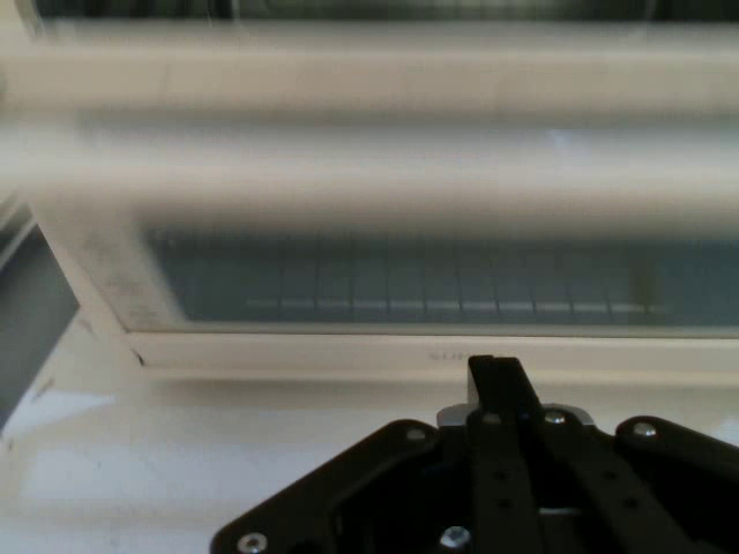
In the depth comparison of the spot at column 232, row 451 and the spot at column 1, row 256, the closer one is the spot at column 232, row 451.
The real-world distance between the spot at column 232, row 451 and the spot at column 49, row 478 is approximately 0.113 m.
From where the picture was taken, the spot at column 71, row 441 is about 0.456 m away.
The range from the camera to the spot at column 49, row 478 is 0.440 m.
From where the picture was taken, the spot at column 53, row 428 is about 0.463 m away.
